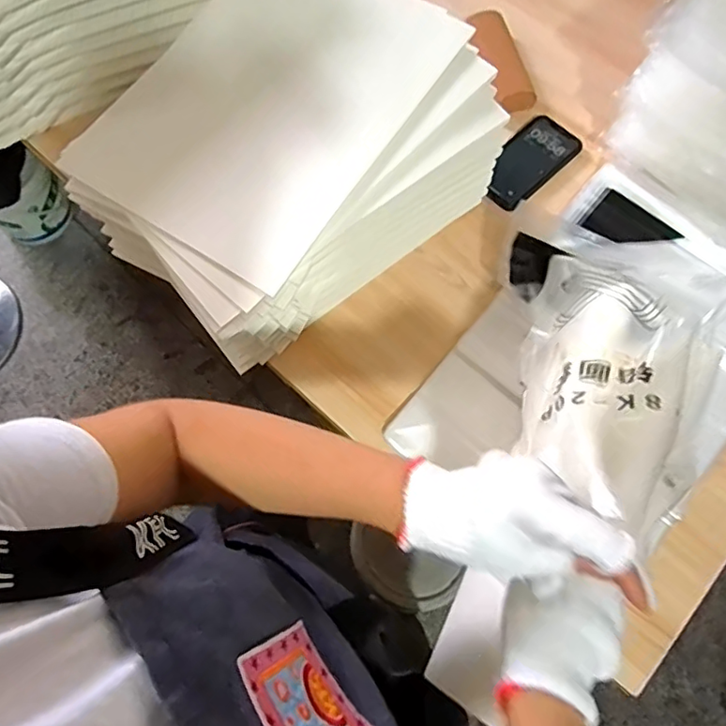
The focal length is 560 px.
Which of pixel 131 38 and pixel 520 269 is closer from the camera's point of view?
pixel 520 269

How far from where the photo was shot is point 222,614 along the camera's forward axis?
29.7 centimetres

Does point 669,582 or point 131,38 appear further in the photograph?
point 131,38

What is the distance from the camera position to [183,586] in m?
0.287

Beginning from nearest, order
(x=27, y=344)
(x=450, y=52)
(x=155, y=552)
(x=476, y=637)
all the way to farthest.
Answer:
(x=155, y=552)
(x=476, y=637)
(x=450, y=52)
(x=27, y=344)

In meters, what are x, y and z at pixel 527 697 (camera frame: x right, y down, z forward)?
(0.105, 0.214, 0.369)

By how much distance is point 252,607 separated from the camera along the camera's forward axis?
1.047 feet

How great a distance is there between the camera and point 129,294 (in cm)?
161.1

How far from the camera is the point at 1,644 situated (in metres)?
0.198

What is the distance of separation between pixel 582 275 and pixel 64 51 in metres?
0.703

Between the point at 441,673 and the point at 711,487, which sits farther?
the point at 711,487

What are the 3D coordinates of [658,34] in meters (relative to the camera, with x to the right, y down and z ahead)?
(0.318, -0.355, 0.609)

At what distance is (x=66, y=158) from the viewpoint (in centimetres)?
54.4

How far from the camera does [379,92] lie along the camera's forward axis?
0.559 metres

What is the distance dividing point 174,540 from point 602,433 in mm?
299

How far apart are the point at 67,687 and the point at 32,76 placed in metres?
0.769

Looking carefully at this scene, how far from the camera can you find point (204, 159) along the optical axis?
0.558 meters

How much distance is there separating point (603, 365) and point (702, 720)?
1.412 m

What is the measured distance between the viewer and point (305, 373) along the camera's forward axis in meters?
0.662

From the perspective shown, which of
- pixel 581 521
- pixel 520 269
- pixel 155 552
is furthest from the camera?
pixel 520 269

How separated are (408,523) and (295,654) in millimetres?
102

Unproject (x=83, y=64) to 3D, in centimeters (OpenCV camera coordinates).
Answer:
(-38.1, -40.7, 73.1)

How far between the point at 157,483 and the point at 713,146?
686mm
